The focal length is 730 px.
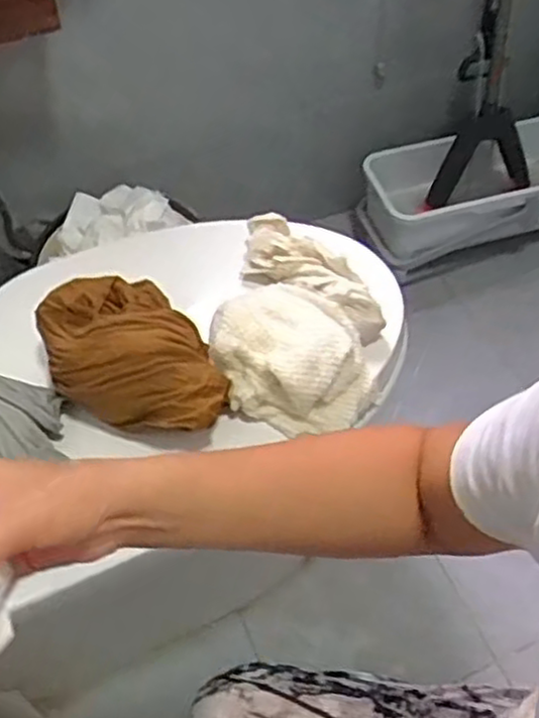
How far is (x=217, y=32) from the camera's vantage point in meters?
1.299

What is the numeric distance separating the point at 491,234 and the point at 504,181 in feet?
0.379

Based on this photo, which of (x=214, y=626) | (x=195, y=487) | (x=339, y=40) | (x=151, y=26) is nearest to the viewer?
(x=195, y=487)

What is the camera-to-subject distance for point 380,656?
1.038 m

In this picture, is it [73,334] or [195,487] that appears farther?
[73,334]

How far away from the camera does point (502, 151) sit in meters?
1.368

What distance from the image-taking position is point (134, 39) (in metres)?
1.233

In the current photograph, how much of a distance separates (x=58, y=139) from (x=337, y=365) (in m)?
0.849

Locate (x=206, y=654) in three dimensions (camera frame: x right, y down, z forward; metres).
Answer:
(-0.090, 0.422, 1.041)

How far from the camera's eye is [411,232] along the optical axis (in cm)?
128.0

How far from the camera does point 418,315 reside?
139.5cm

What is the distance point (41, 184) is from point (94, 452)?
0.827 meters

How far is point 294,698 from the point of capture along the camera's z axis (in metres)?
0.541

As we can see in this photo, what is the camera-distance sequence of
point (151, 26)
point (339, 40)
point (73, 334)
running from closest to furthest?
point (73, 334) → point (151, 26) → point (339, 40)

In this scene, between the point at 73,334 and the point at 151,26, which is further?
the point at 151,26

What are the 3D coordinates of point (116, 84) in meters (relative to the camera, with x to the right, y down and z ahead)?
(-0.268, -0.483, 1.301)

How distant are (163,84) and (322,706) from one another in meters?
1.125

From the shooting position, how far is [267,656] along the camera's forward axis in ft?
3.425

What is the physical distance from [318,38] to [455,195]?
0.401m

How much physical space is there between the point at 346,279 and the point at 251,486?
1.279 feet

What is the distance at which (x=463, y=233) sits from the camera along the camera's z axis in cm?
132.1

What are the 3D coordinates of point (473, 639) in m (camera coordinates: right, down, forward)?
(0.288, 0.396, 1.011)

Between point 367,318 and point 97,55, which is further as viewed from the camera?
point 97,55
